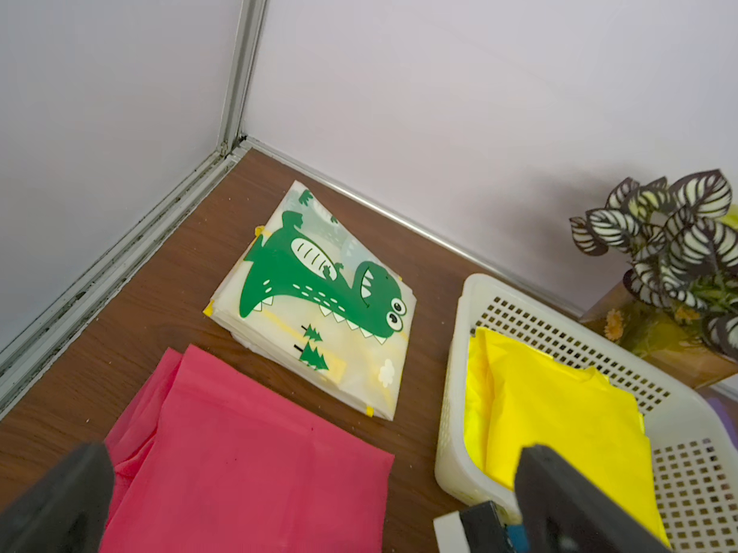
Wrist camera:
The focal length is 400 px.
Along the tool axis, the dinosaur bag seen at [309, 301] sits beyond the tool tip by 321 millimetres.
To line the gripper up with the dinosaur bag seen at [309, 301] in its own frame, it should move 8 millimetres to the left and 205 millimetres down.
